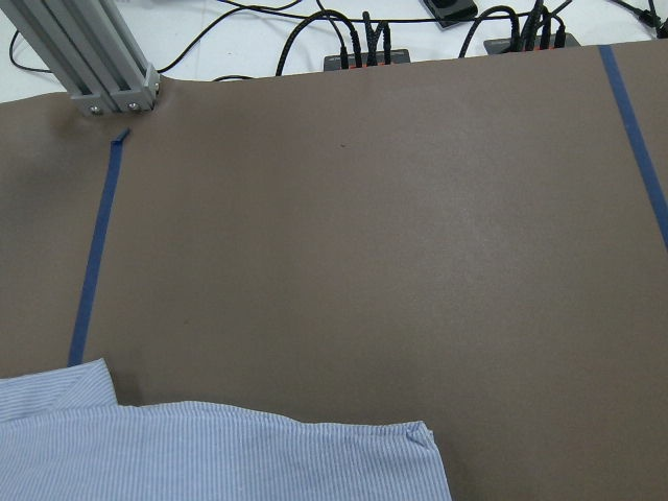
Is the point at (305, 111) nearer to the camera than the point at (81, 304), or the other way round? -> point at (81, 304)
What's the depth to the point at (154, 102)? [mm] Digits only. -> 407
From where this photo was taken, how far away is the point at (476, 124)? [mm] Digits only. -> 372
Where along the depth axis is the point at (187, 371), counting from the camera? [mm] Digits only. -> 310
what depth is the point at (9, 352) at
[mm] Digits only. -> 327
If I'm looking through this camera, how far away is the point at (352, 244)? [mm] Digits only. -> 338
